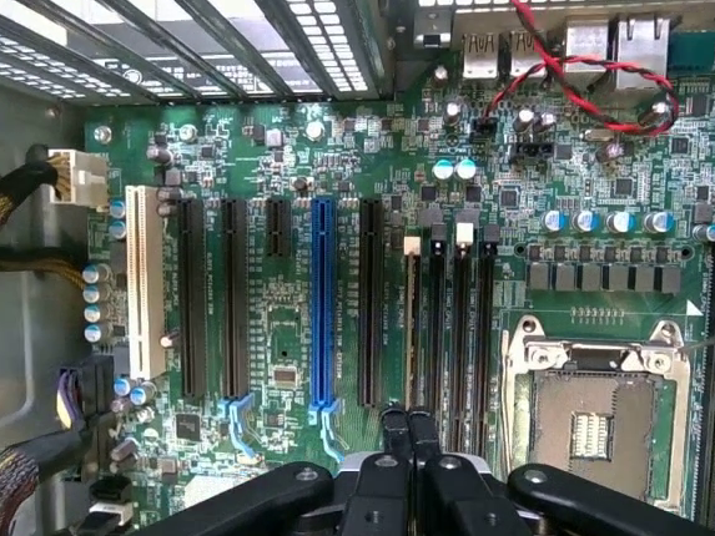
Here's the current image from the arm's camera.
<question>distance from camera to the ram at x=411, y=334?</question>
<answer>21.2 centimetres.</answer>
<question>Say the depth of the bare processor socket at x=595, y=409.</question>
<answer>20.4 centimetres.</answer>
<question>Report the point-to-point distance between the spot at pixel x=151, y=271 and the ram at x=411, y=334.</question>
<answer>11.8 centimetres.</answer>
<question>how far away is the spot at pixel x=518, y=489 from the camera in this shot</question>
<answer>9.7 centimetres.</answer>
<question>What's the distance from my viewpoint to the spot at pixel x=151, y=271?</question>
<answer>21.8 centimetres.</answer>
